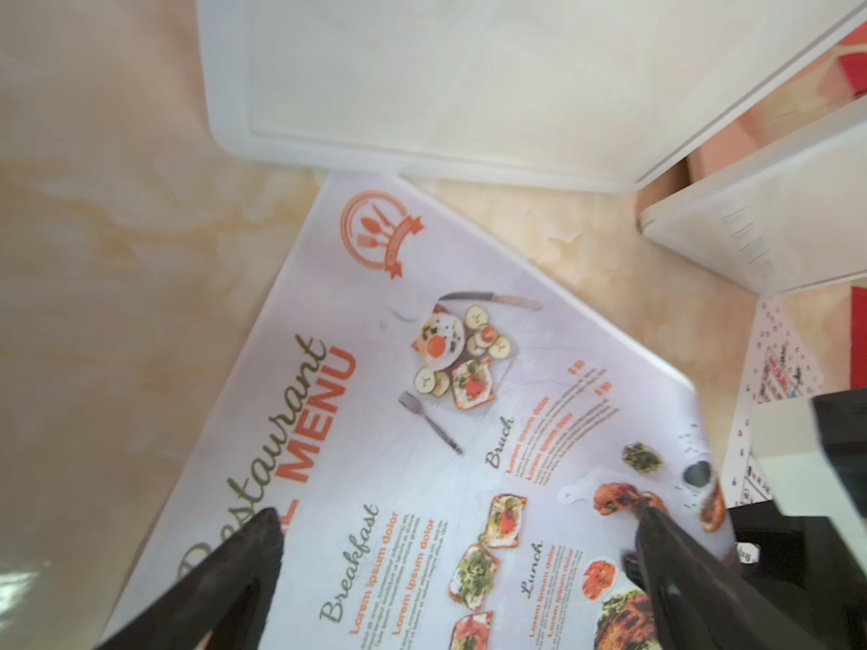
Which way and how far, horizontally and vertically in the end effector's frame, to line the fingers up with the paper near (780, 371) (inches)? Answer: The sideways and vertical offset from the gripper's axis to the paper near (780, 371) is 12.9 inches to the right and 4.9 inches down.
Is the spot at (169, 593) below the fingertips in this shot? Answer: Yes.
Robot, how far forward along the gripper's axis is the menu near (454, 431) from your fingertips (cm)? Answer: It's 6.0 centimeters.
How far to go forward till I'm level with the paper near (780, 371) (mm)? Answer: Something like 246 millimeters.
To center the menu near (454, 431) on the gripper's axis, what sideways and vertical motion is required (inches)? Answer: Aligning the claw with the menu near (454, 431) in the gripper's own frame takes 0.1 inches to the left and 1.0 inches down.
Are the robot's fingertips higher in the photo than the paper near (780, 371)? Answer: No.
